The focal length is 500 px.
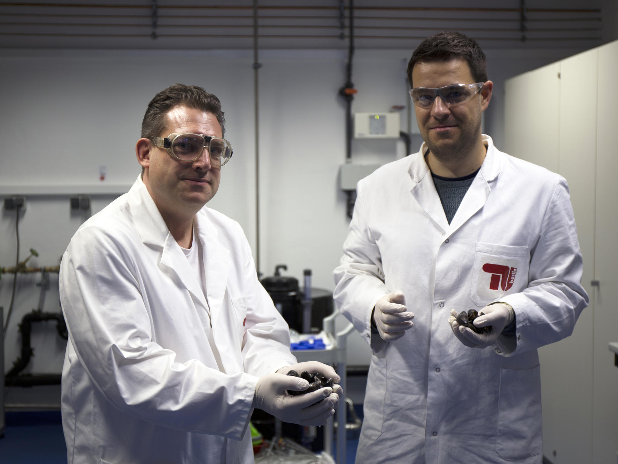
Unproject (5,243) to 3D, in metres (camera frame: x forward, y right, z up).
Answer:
(3.20, -1.97, -0.07)

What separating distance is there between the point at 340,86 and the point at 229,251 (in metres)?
2.28

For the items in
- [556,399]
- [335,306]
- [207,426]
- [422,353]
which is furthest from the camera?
[335,306]

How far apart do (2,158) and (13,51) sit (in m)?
0.68

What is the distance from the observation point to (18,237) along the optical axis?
126 inches

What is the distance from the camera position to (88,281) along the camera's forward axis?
0.97m

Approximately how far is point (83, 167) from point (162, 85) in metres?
0.74

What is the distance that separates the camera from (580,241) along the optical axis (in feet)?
7.78

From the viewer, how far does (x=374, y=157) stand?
10.9 feet

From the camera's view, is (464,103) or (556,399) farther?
(556,399)

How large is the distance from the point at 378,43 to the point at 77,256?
281 cm

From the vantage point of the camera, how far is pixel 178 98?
113 centimetres

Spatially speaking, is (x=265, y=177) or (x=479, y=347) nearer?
(x=479, y=347)

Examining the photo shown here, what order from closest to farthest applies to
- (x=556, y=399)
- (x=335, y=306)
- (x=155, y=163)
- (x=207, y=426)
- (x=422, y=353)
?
(x=207, y=426) → (x=155, y=163) → (x=422, y=353) → (x=556, y=399) → (x=335, y=306)

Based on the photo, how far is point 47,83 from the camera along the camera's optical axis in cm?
316

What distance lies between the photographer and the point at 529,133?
109 inches

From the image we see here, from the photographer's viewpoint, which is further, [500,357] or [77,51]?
[77,51]

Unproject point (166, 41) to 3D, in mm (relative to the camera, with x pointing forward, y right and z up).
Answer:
(3225, -931, 1241)

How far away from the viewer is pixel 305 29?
3.25 metres

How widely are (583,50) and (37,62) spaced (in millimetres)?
3548

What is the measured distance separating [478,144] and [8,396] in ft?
11.0

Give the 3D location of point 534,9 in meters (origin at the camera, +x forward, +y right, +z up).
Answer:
(3.28, 1.48, 1.46)

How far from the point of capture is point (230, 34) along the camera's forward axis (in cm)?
321
